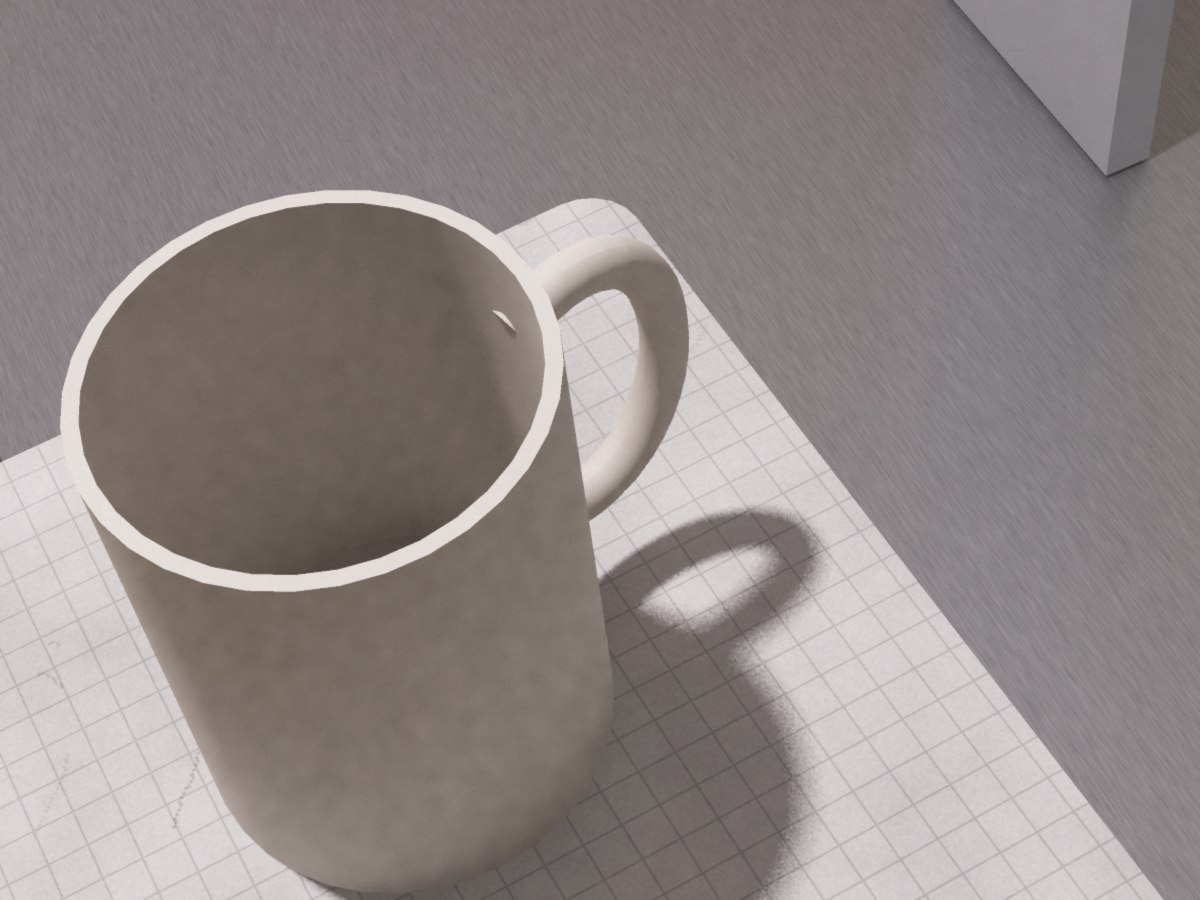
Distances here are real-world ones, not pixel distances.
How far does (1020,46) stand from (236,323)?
4.879 feet

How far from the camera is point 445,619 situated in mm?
361

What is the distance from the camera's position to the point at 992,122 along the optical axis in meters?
1.808

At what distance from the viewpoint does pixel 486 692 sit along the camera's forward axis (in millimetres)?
384

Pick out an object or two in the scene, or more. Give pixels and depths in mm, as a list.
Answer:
- mug (348,451): 448 mm

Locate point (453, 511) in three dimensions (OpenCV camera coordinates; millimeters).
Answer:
(-30, 13, 465)

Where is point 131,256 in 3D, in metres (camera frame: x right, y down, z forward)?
(-0.376, -0.155, 1.799)

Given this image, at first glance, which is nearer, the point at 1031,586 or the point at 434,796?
the point at 434,796

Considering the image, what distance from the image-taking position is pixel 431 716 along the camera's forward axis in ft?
1.249

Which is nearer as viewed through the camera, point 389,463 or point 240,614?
point 240,614

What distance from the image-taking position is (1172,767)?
145.9cm

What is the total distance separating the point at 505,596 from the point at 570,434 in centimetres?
3.0

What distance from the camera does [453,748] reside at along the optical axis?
1.285ft

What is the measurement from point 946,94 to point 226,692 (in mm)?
1530

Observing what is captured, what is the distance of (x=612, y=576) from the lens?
469 mm

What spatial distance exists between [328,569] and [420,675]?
10.6 centimetres

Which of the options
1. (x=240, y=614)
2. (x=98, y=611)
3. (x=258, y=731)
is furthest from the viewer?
(x=98, y=611)

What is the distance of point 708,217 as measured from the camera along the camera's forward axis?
1773 millimetres
